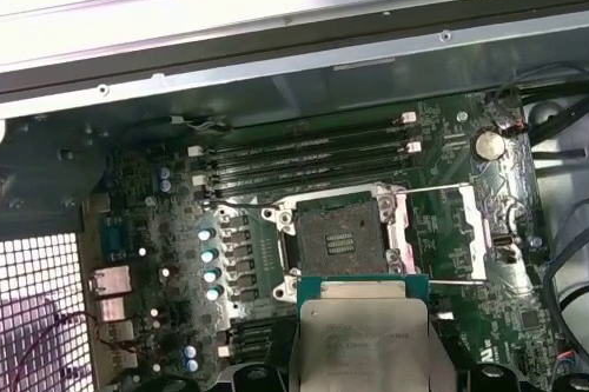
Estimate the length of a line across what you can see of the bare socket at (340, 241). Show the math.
Real size ≈ 8.6 cm
Edge pixels: (279, 250), (404, 232)
Size in pixels = √((404 − 279)² + (250 − 232)²) = 126 px
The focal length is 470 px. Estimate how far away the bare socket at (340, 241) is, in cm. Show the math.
Depth = focal length × real size ÷ size in pixels = 470 × 8.6 ÷ 126 = 32.1 cm
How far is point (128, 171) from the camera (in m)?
0.333
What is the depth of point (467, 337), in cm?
32.0
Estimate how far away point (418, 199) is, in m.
0.327
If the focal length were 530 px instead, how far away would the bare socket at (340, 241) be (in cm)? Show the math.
Depth = focal length × real size ÷ size in pixels = 530 × 8.6 ÷ 126 = 36.2 cm
